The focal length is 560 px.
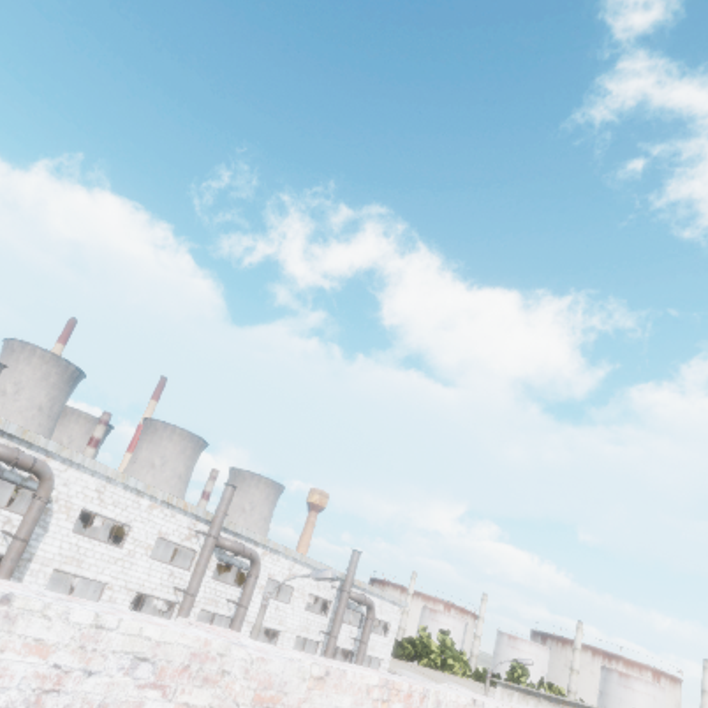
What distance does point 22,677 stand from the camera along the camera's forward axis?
2246mm

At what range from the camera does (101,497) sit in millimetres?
23319

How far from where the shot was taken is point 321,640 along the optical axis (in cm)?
3704

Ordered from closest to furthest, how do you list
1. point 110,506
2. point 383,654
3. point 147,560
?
point 110,506 < point 147,560 < point 383,654

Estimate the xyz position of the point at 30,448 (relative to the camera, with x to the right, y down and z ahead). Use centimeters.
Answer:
(-1279, 375, 2065)

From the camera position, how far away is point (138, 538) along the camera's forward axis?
2496 cm

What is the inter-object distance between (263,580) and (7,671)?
107 feet

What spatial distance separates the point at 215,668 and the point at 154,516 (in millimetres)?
24875

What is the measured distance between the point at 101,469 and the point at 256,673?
890 inches

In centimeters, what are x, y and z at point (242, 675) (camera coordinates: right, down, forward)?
(-66, 183, 316)

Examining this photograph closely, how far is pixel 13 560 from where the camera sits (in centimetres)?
1902

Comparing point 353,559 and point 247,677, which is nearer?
point 247,677

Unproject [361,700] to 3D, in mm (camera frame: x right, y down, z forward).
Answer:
(20, 2714, 4506)

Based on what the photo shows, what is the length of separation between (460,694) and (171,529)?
918 inches

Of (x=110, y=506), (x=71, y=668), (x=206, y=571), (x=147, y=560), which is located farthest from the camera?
(x=206, y=571)

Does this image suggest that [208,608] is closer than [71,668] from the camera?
No

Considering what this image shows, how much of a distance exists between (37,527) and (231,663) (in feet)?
72.1

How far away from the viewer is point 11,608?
2202 mm

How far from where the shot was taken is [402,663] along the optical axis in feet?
237

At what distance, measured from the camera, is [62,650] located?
7.87 feet

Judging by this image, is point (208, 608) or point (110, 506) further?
point (208, 608)

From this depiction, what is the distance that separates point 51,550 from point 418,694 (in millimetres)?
21232

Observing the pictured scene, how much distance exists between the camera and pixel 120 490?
2412cm
